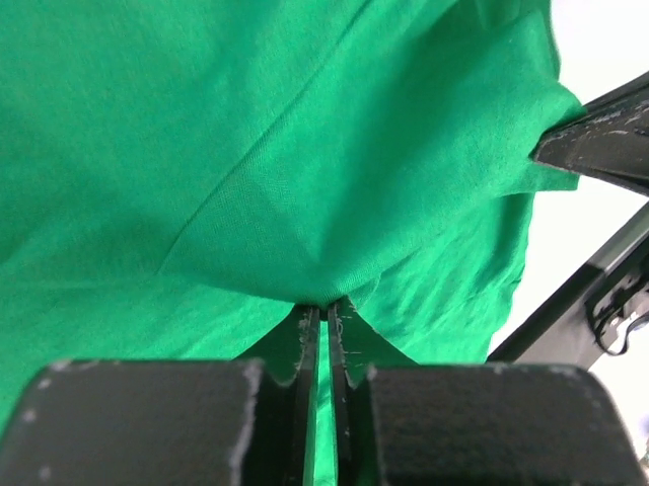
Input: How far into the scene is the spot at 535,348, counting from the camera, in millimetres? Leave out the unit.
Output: 350
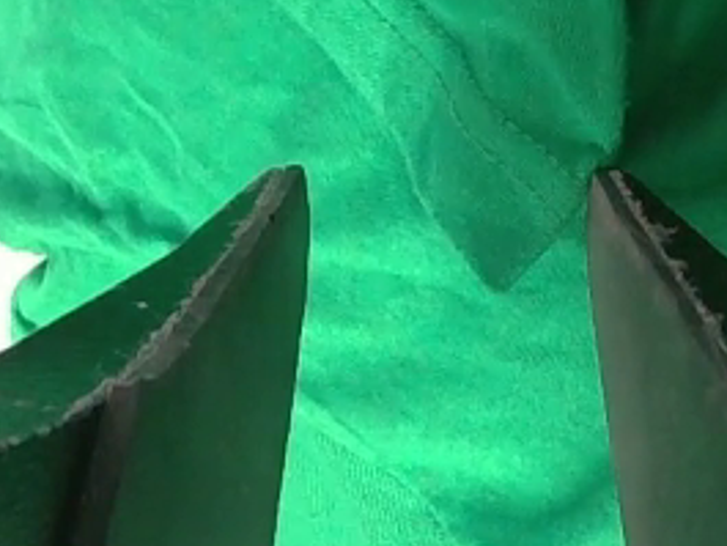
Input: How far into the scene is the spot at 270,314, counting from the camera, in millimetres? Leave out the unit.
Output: 136
